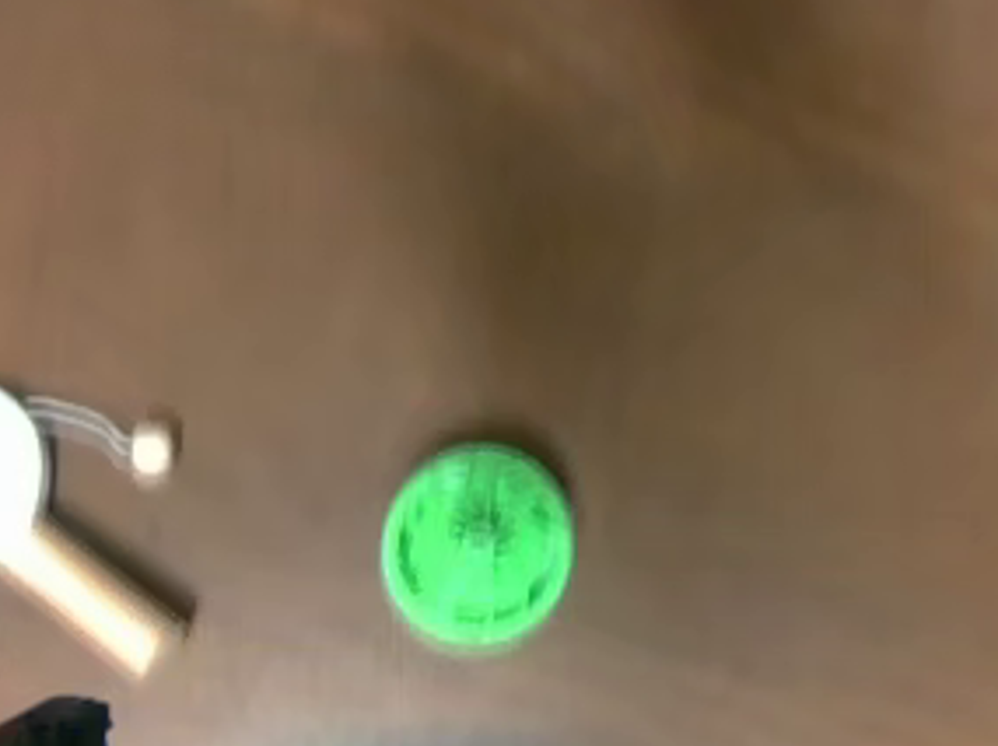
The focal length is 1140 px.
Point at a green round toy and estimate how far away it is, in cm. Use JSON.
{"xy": [474, 555], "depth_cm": 30.9}
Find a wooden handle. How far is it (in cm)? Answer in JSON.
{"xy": [54, 569], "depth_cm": 30.4}
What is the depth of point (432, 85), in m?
0.35
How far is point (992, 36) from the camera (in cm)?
37.8
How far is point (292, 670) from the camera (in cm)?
32.1
